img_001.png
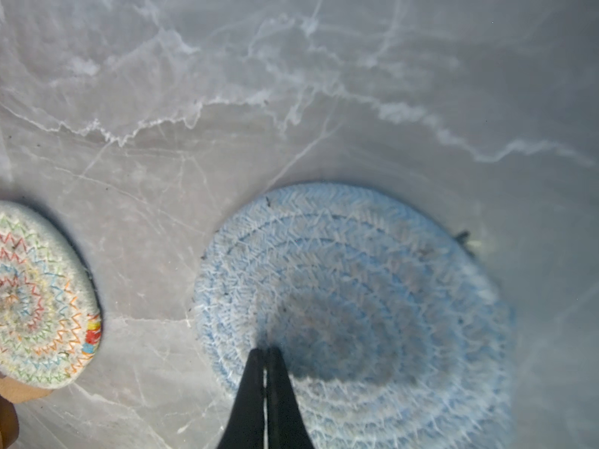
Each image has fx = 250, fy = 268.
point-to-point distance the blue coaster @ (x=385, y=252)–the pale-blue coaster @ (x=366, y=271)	0.8 centimetres
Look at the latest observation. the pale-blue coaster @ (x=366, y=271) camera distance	8.0 centimetres
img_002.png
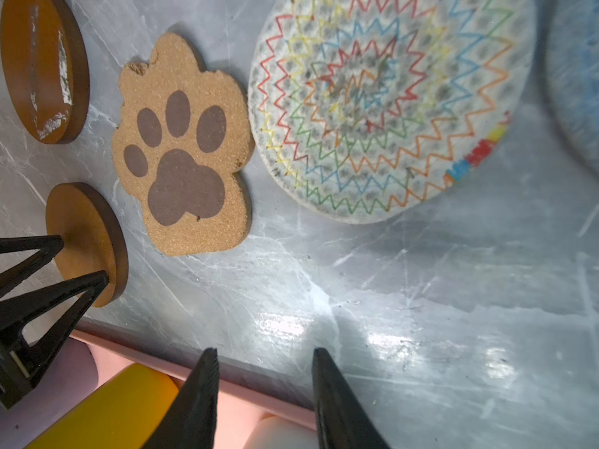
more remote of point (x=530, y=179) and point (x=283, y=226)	point (x=283, y=226)
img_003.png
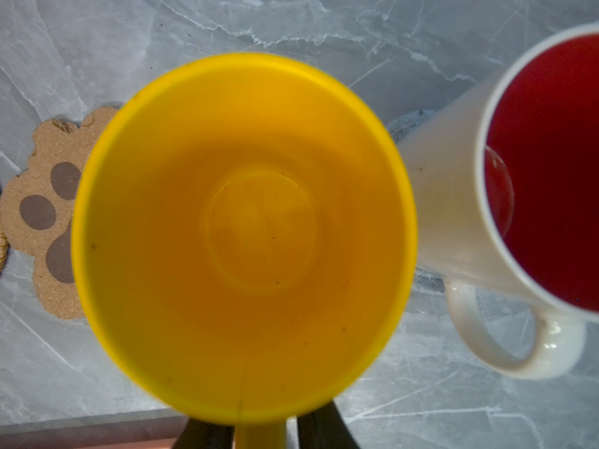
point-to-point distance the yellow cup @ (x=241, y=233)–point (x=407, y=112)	12.9 centimetres
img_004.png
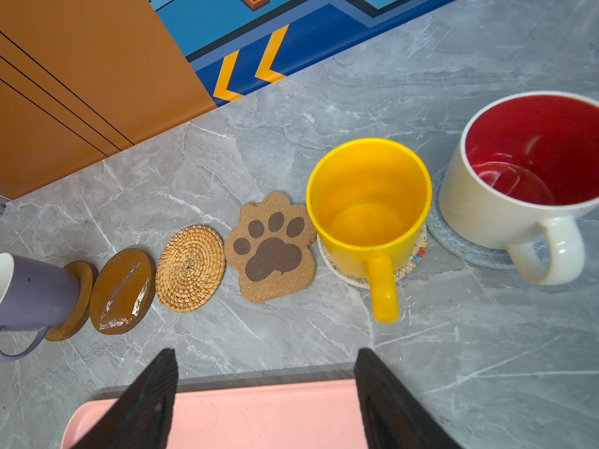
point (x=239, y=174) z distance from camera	35.5 centimetres
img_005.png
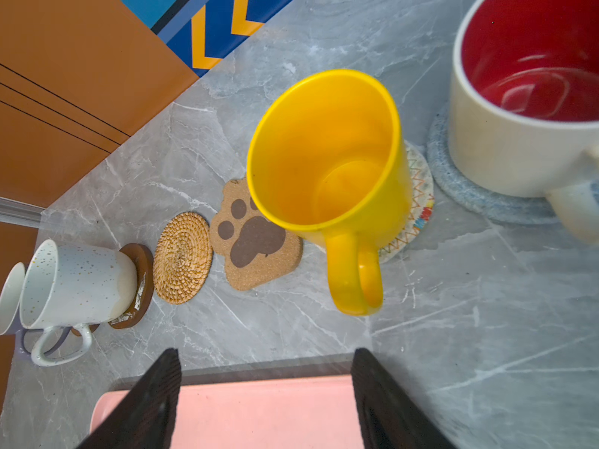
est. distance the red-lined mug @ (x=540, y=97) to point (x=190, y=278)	32.1 centimetres
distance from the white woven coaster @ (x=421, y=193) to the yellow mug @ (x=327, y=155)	7.4 centimetres
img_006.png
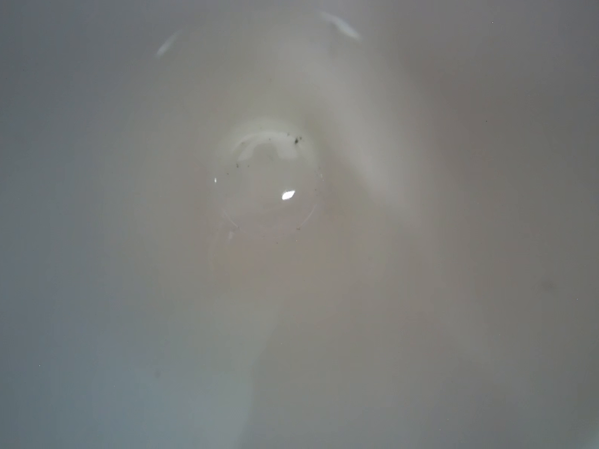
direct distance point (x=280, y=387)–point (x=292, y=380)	5.9 centimetres
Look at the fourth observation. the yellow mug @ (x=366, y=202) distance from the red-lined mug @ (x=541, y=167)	13.4 centimetres
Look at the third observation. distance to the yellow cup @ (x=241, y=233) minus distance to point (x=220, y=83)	7.8 centimetres
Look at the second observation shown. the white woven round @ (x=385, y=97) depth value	10.4 centimetres
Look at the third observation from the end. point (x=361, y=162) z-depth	20.8 centimetres
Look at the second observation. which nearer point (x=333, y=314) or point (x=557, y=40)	point (x=557, y=40)
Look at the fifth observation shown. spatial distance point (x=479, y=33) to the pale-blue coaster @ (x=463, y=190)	8.7 centimetres
